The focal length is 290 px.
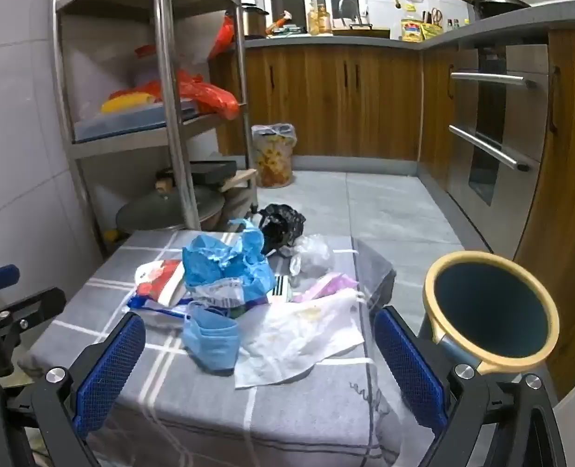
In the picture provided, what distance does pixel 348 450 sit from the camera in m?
0.240

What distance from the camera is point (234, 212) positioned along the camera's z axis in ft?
3.195

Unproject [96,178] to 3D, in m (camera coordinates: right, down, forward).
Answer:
(-0.602, -0.177, 0.752)

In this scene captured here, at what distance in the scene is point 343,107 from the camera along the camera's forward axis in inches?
57.62

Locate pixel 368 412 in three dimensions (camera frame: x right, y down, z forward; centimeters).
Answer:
(9.4, 19.7, 26.2)

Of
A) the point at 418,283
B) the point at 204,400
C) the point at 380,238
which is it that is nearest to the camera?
the point at 204,400

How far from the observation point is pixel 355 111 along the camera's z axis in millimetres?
1467

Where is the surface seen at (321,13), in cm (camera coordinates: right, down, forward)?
(29.5, -162.6, 165.0)

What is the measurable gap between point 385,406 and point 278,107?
1555 millimetres

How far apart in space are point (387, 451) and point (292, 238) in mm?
367

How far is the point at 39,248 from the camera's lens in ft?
1.766

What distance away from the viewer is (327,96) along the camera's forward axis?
4.756 ft

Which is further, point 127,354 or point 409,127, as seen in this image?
point 409,127

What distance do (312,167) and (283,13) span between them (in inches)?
52.96

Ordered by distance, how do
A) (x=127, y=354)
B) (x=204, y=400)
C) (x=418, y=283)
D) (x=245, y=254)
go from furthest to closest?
(x=418, y=283), (x=245, y=254), (x=204, y=400), (x=127, y=354)

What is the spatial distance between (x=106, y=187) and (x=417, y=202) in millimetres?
1330

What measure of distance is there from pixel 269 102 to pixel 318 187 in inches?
22.36

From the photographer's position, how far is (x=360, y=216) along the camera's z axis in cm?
117.3

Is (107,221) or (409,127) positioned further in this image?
(409,127)

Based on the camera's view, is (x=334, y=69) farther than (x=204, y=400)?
Yes

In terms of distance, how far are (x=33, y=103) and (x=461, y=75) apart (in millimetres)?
1312

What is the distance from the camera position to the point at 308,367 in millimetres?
312

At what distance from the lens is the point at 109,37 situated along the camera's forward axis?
2.142ft
